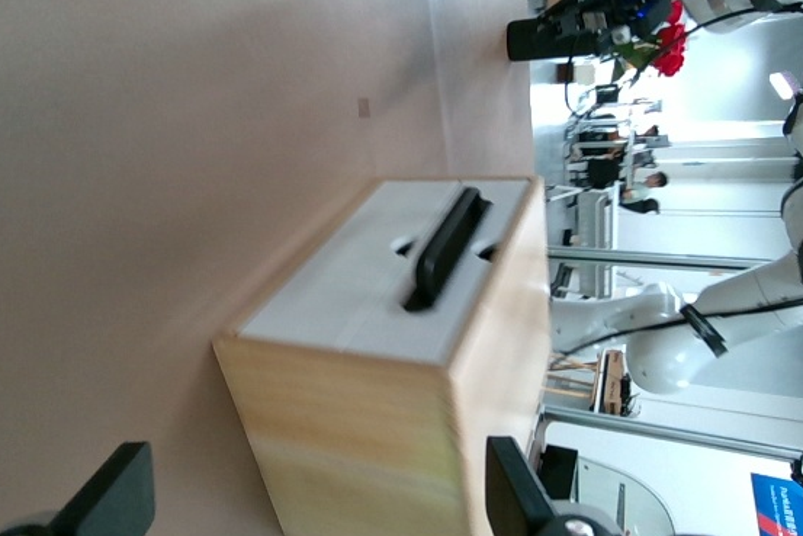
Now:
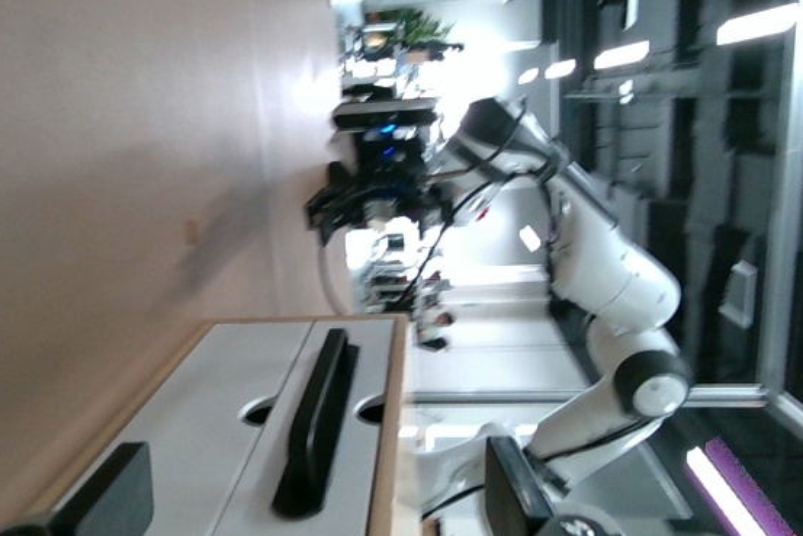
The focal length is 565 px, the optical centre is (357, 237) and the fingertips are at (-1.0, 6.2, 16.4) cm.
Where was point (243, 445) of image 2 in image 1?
[391, 267]
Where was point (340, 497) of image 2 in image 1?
[448, 303]
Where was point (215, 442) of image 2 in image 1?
[373, 264]
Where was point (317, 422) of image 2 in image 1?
[438, 254]
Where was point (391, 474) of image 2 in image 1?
[490, 292]
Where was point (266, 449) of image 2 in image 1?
[405, 270]
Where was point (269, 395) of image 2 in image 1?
[414, 235]
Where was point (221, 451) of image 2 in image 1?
[376, 269]
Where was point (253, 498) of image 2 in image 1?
[393, 299]
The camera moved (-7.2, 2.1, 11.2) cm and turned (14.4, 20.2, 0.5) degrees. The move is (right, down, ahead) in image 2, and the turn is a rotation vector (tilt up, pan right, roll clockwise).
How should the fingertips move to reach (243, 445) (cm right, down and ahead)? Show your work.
Same point in image 1: (391, 267)
Lens distortion: small
With the camera's turn undone = (391, 267) rotated by (-14.4, -20.2, -0.5) degrees = (183, 421)
Shift in x = 183 - 243 = -60 px
Pixels from centre = 183 - 357 = -174 px
Depth = (focal length · move right - pixels from centre · move ahead) / shift = (565 · (-7.2) - (-174) · 11.2) / (-60) = (-4068 - (-1948.8)) / (-60) = -2119.2 / (-60) = 35.3 cm
Right of the camera = (x - centre x) · depth / focal length = (243 - 357) · 35.3 / 565 = -7.1 cm
Down from the camera = (y - centre y) · depth / focal length = (445 - 237) · 35.3 / 565 = 13.0 cm
Offset = (right, down, depth) - fingertips = (-7.1, 13.0, 35.3) - (-1.0, 6.2, 16.4) = (-6.1, 6.8, 18.9) cm
Would closing now pinch that exact spot? no
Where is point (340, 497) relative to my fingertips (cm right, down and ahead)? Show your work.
Same point in image 1: (448, 303)
Lens distortion: small
With the camera's turn undone = (448, 303) rotated by (-14.4, -20.2, -0.5) degrees = (246, 457)
Shift in x = 246 - 340 = -94 px
Pixels from centre = 246 - 357 = -111 px
Depth = (focal length · move right - pixels from centre · move ahead) / shift = (565 · (-7.2) - (-111) · 11.2) / (-94) = (-4068 - (-1243.2)) / (-94) = -2824.8 / (-94) = 30.1 cm
Right of the camera = (x - centre x) · depth / focal length = (340 - 357) · 30.1 / 565 = -0.9 cm
Down from the camera = (y - centre y) · depth / focal length = (497 - 237) · 30.1 / 565 = 13.9 cm
Offset = (right, down, depth) - fingertips = (-0.9, 13.9, 30.1) - (-1.0, 6.2, 16.4) = (0.1, 7.7, 13.7) cm
Would closing now pinch that exact spot? no
